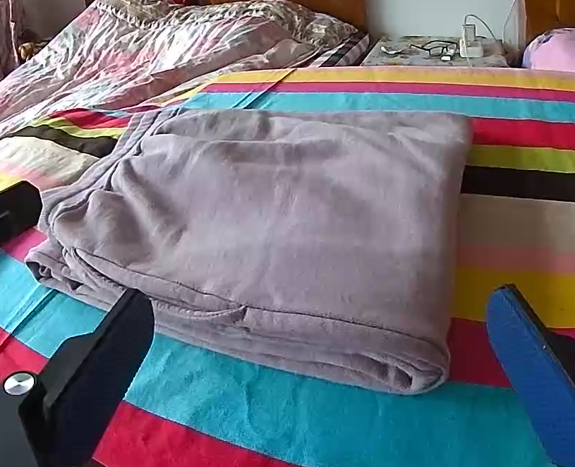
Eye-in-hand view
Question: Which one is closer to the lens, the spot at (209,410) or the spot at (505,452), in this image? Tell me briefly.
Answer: The spot at (505,452) is closest.

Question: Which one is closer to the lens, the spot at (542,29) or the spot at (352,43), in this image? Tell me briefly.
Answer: The spot at (542,29) is closest.

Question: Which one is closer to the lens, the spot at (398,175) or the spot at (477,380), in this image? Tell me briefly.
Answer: The spot at (477,380) is closest.

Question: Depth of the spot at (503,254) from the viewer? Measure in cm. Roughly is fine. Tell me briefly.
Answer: Estimated at 27cm.

